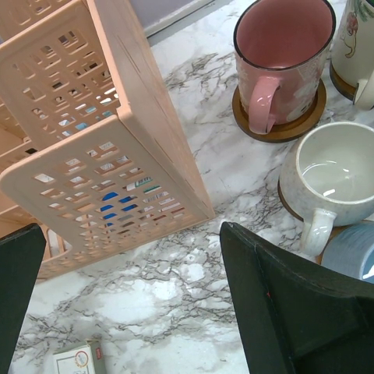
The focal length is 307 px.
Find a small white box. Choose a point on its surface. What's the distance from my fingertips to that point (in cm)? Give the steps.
Where the fingertips would meet: pixel (131, 229), depth ≈ 14.9 cm
Small white box: pixel (77, 360), depth ≈ 36.0 cm
Ahead = object depth - fingertip depth = 36.0 - 14.9 = 21.1 cm
Right of the fingertips ≈ -7.4 cm
Down from the fingertips ≈ 18.3 cm
Distance = √(ahead² + right² + down²) = √(21.1² + (-7.4)² + 18.3²) = 28.9 cm
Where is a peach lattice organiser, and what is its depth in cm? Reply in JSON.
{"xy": [97, 132], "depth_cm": 14.3}
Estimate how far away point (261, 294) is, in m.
0.100
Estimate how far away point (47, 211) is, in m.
0.211
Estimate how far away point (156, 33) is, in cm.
49.0
